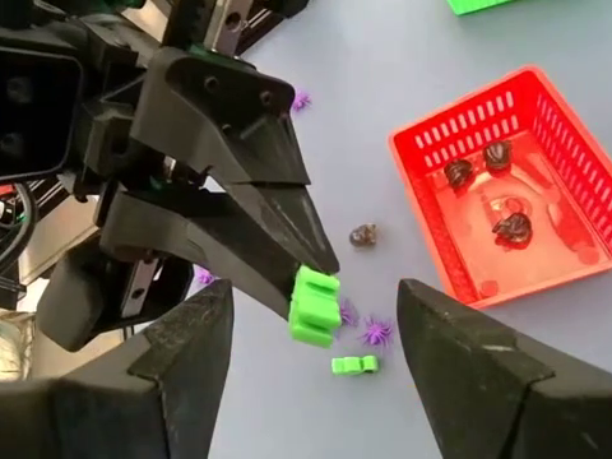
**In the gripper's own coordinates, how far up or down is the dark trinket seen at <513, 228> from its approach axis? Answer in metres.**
Down 0.049 m.

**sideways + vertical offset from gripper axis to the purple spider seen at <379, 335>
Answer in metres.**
Right 0.068 m; down 0.139 m.

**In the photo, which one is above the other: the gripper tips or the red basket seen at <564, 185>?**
The red basket seen at <564, 185>.

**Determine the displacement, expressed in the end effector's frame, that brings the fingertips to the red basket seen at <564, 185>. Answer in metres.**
Right 0.195 m; down 0.020 m; forward 0.193 m.

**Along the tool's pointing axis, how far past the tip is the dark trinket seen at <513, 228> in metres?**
0.180 m.

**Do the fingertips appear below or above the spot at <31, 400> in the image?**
Above.

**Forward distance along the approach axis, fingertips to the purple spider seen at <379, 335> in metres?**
0.181 m.

